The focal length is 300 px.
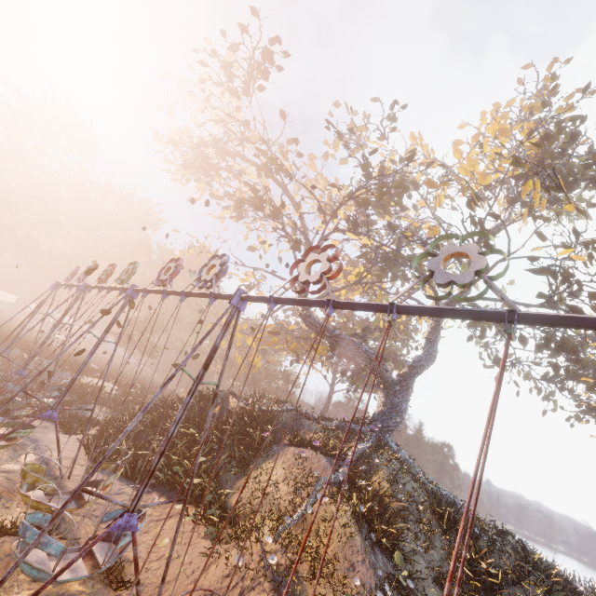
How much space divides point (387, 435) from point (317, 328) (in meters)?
7.70

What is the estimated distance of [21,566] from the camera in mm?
5254

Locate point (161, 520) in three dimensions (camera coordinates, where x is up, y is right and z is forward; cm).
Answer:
(-725, -445, 973)

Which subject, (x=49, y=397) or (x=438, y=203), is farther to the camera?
(x=438, y=203)

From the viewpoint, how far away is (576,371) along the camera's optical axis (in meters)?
27.4

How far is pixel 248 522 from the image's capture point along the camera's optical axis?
9.97 metres

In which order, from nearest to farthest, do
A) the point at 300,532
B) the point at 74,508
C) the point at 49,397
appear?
1. the point at 74,508
2. the point at 300,532
3. the point at 49,397

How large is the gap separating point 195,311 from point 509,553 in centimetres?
5292

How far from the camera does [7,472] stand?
8898 millimetres

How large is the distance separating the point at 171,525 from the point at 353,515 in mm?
5931

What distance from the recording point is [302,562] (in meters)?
7.91

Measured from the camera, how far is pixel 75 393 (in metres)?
20.4

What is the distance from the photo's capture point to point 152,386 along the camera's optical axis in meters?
40.6

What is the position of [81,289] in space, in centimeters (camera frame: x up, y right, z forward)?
(43, -1043, 1435)

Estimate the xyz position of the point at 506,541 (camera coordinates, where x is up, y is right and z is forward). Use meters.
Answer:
(-10.71, 9.16, 13.11)

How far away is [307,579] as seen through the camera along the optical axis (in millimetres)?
7613

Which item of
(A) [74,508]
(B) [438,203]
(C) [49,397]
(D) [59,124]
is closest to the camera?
(A) [74,508]

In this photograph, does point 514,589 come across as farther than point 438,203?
No

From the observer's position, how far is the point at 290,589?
22.8 ft

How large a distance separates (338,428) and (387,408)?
11.7ft

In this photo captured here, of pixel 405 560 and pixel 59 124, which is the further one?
pixel 59 124

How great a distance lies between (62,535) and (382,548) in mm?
9087

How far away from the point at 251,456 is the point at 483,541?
9.75 meters
